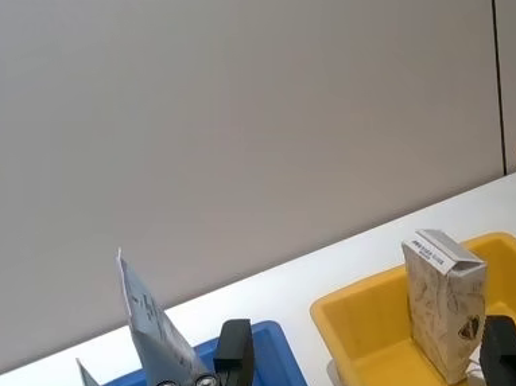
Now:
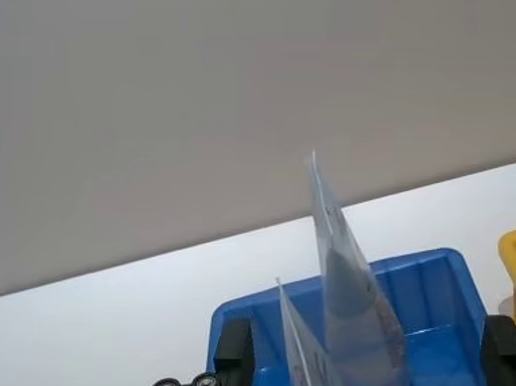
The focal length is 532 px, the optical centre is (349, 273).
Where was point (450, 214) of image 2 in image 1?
[280, 294]
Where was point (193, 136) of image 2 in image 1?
[15, 252]
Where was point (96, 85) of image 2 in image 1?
out of view
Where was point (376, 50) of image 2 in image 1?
[188, 159]
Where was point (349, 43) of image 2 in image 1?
[161, 155]
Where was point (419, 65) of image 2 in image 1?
[229, 168]
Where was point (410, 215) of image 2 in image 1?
[244, 301]
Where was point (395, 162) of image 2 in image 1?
[223, 254]
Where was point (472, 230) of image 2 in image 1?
[300, 306]
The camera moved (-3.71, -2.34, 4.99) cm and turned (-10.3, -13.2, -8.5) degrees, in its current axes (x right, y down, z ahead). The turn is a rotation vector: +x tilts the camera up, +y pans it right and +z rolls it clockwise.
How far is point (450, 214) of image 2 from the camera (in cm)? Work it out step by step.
In image 1: (280, 294)
Lens distortion: small
Corrected for the turn = (280, 294) rotated by (10.3, 13.2, 8.5) degrees = (408, 197)
Shift in x = 408 - 450 = -42 px
Pixels from centre = 408 - 349 = 59 px
Depth = (focal length · move right - pixels from centre · move ahead) / shift = (532 · (-3.71) - 59 · 4.99) / (-42) = (-1973.72 - 294.41) / (-42) = -2268.13 / (-42) = 54.0 cm
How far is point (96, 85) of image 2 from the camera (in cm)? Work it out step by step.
In image 1: out of view, so can't triangulate
Depth by eye ≈ 42.3 cm
